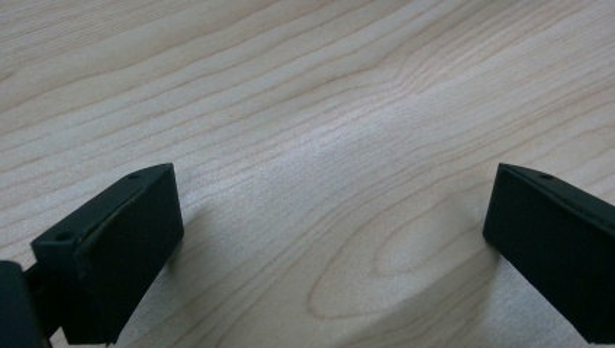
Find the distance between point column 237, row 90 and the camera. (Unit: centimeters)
approximately 13.8 centimetres
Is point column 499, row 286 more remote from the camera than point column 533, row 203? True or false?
true
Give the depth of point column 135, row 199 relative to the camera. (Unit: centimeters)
approximately 6.7 centimetres
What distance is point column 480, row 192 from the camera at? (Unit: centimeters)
approximately 12.0 centimetres
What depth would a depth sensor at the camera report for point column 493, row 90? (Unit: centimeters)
approximately 14.0 centimetres
